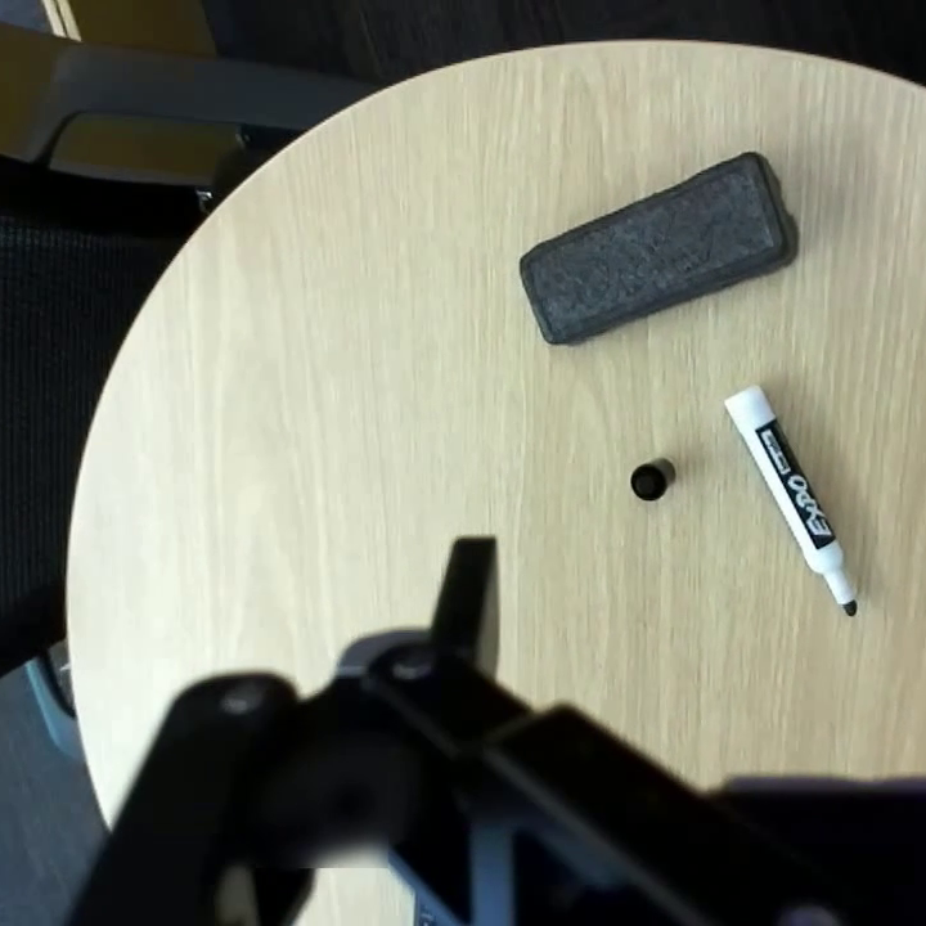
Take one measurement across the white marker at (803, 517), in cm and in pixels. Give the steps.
Real size ≈ 12.0 cm
Edges: (740, 391), (852, 614)
Size in the image = √((852 − 740)² + (614 − 391)²) = 250 px
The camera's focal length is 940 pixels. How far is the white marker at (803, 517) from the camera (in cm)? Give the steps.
Distance from the camera = focal length × real size / size in the image = 940 × 12.0 / 250 = 45.1 cm
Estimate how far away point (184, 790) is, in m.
0.093
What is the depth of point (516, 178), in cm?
48.5
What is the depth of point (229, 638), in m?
0.617
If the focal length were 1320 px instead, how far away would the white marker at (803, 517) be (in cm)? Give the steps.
Distance from the camera = focal length × real size / size in the image = 1320 × 12.0 / 250 = 63.4 cm
